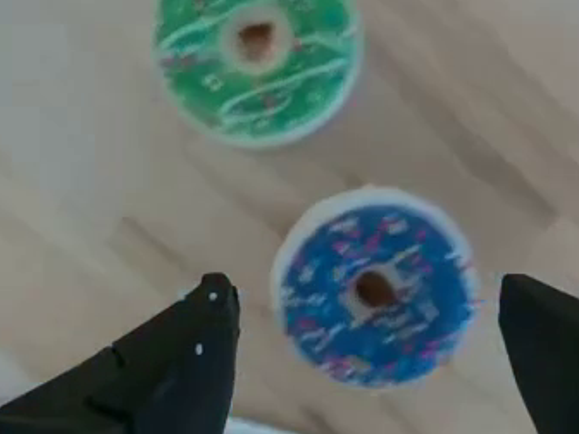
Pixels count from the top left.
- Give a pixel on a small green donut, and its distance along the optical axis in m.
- (259,43), 0.13m
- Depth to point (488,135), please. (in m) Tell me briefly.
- The depth of point (488,135) is 0.14m.
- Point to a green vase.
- I don't see the green vase anywhere in the frame.
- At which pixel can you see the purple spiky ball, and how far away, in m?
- I can't tell, because I don't see any purple spiky ball.
